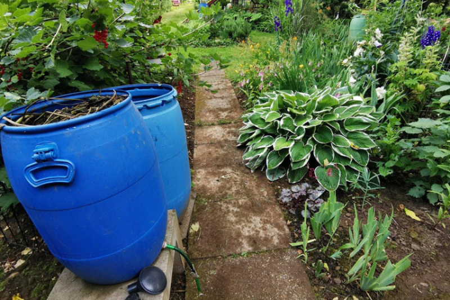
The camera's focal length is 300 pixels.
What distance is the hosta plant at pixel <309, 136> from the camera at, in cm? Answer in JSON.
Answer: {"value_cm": 204.7}
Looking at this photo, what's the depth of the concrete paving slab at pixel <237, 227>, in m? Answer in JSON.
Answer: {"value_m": 1.706}
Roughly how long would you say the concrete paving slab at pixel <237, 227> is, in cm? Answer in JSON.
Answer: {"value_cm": 53.9}
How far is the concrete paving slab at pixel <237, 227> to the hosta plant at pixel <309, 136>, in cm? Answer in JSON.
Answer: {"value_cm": 80.7}
